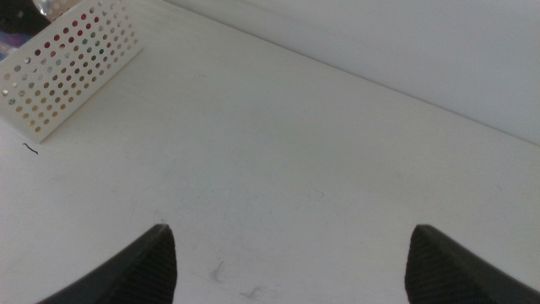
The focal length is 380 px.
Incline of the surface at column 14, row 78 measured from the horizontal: 83°
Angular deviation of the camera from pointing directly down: 32°
